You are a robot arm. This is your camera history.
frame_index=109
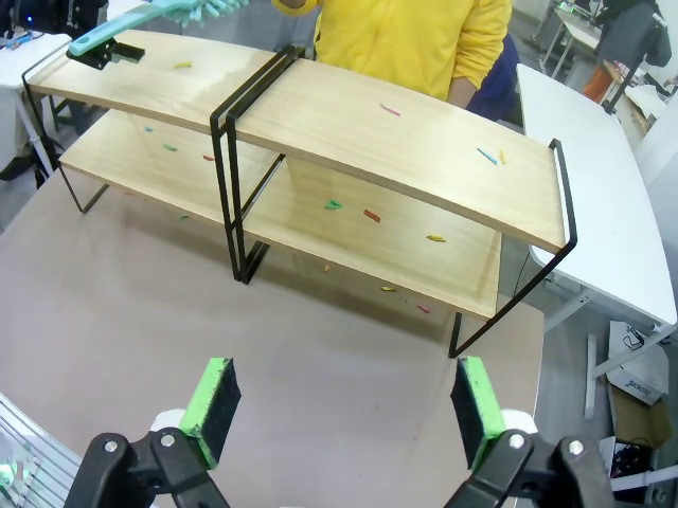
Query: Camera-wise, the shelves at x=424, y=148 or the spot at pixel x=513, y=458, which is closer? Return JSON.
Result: {"value": "spot at pixel x=513, y=458"}
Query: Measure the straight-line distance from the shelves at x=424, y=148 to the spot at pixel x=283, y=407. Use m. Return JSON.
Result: {"value_m": 0.429}
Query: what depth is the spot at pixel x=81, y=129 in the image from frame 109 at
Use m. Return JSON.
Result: {"value_m": 1.943}
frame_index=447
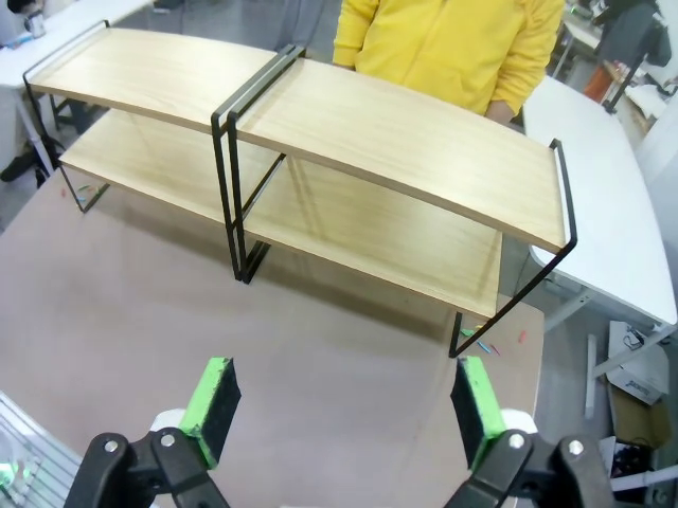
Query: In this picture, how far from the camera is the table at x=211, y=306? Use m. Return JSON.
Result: {"value_m": 0.638}
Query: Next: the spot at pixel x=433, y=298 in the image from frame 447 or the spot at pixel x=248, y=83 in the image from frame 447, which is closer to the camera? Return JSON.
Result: {"value": "spot at pixel x=248, y=83 in the image from frame 447"}
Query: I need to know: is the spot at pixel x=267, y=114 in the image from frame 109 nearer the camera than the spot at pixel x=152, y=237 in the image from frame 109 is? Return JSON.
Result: {"value": true}
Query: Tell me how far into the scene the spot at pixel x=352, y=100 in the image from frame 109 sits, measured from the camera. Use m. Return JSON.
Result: {"value_m": 0.448}
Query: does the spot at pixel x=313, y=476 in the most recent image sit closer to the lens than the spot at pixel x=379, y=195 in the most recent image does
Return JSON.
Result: {"value": true}
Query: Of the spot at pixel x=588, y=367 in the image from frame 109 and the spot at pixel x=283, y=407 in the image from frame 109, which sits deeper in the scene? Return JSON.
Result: {"value": "spot at pixel x=588, y=367 in the image from frame 109"}
